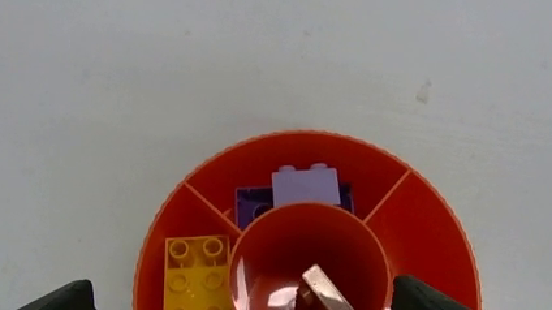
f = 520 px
Does the orange brick at (198, 301) fall inside a 7 centimetres radius around the gripper's fingertips? True or false?
Answer:
false
Keeping the brown brick at (330, 298) where it is, which way must the orange brick at (198, 301) be moved to reach it, right or left?
Answer:
right
Would the fingertips end up beyond the brown brick at (330, 298) if the gripper moved forward exactly 1.8 centimetres? True or false?
Answer:
false
